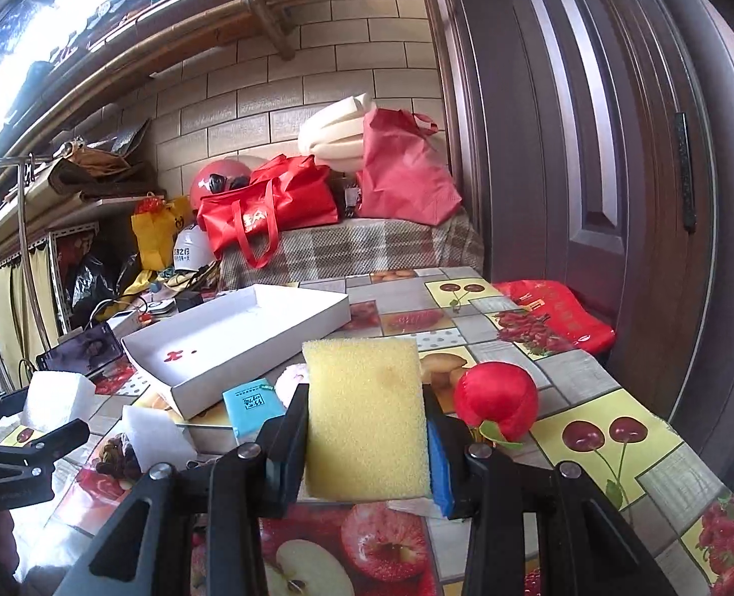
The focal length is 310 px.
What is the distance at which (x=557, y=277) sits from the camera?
736 mm

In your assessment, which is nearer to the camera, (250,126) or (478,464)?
(478,464)

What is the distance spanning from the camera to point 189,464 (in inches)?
7.68

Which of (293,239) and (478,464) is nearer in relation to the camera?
(478,464)

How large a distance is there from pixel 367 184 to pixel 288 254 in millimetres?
289

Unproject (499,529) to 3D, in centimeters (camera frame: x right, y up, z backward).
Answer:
(2.7, -4.6, -4.5)

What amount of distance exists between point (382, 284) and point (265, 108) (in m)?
0.915

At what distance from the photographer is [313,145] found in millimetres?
839

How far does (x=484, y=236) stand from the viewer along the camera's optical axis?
82.6cm

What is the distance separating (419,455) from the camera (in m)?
0.085

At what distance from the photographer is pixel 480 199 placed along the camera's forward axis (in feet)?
2.715

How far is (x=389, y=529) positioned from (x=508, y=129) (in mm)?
894

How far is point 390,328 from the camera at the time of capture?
0.449 metres

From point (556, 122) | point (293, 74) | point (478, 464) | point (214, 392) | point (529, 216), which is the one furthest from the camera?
point (293, 74)

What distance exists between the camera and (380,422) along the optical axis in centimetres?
9.2

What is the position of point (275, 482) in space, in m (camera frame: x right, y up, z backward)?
(-0.023, -0.045, -0.064)

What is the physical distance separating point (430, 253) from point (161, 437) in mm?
710

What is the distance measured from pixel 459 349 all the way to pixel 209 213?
2.606ft

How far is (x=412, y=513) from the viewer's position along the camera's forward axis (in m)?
0.164

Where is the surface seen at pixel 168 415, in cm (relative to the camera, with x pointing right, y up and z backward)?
(-19.5, -11.3, -24.1)

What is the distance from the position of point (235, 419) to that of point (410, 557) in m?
0.178

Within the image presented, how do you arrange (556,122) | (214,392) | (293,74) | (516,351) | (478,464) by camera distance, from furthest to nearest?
1. (293,74)
2. (556,122)
3. (516,351)
4. (214,392)
5. (478,464)
